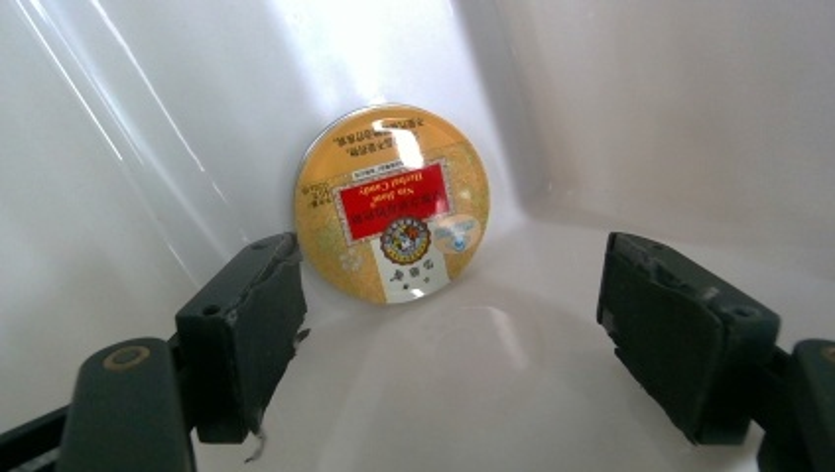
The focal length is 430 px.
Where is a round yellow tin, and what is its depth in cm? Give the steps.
Location: (394, 203)
Opposite edges: (355, 296), (426, 112)
Span in pixels = √((426 − 355)² + (296 − 112)²) = 197 px
Real span ≈ 6.9 cm
Depth = focal length × real span / span in pixels = 430 × 6.9 / 197 = 15.1 cm
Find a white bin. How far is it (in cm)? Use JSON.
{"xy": [121, 148], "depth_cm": 14.3}
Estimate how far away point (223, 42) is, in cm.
14.5
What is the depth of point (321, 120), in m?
0.159
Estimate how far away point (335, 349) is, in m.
0.154
